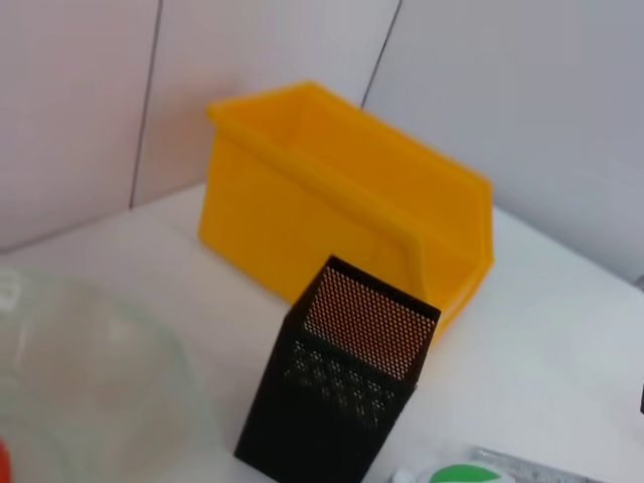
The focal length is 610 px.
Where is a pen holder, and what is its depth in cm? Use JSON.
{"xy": [347, 357], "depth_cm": 29.4}
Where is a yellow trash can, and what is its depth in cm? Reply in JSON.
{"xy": [314, 181], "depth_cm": 41.1}
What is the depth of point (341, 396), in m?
0.308
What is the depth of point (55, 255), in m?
0.446
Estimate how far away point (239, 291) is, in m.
0.475
